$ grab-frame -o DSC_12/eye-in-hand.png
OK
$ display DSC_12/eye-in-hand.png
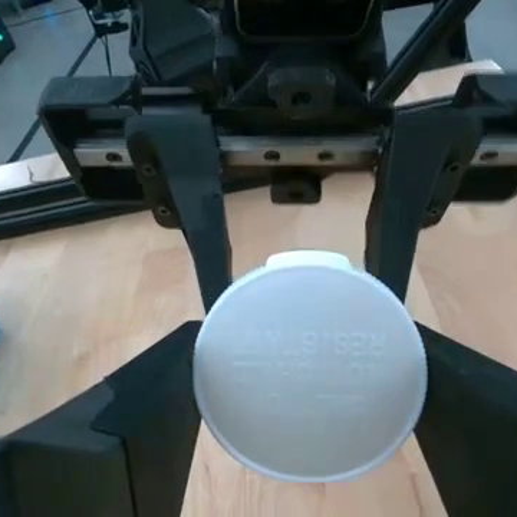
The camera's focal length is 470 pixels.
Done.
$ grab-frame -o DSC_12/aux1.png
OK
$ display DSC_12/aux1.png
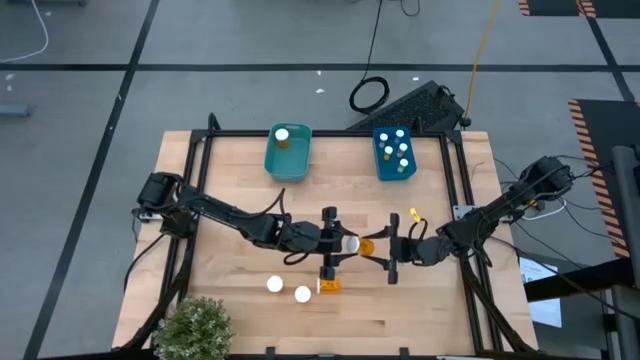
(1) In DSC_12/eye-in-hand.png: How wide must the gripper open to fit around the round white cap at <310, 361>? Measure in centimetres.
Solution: 4.3
